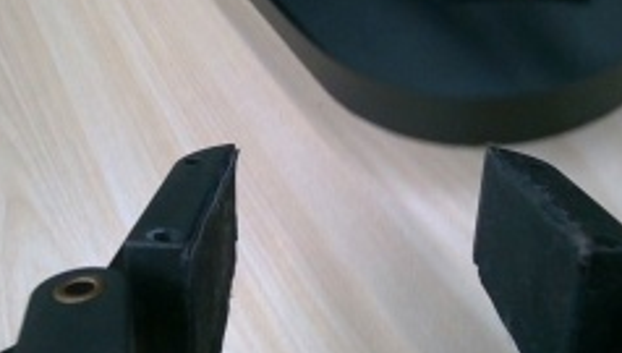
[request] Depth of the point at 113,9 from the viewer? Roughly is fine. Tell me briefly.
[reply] The depth of the point at 113,9 is 11 inches.
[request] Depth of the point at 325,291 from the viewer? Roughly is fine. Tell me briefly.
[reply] The depth of the point at 325,291 is 7 inches.
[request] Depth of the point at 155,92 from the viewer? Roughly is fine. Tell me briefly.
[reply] The depth of the point at 155,92 is 9 inches.
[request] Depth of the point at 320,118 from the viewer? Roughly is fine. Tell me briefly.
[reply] The depth of the point at 320,118 is 9 inches.
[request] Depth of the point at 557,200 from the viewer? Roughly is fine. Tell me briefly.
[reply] The depth of the point at 557,200 is 3 inches.
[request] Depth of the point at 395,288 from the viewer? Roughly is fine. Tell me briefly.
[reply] The depth of the point at 395,288 is 7 inches.
